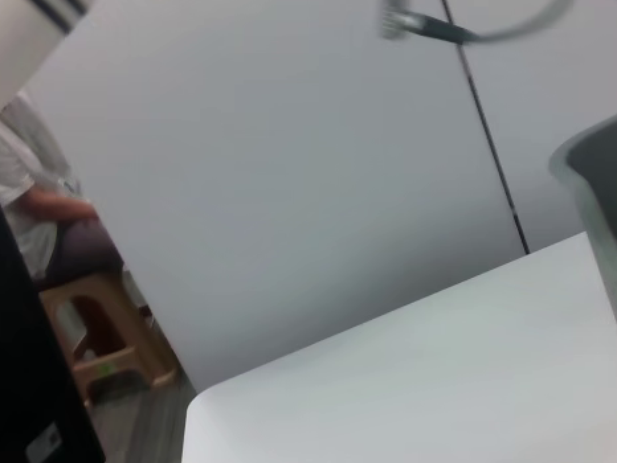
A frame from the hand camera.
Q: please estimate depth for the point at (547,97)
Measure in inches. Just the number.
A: 30.9
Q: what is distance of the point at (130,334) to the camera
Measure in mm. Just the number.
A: 2594
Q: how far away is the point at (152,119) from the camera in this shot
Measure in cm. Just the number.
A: 76.6
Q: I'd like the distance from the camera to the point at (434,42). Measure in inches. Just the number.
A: 30.0
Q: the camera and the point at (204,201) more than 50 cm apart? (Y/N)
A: Y
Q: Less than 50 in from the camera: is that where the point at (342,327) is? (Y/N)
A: Y
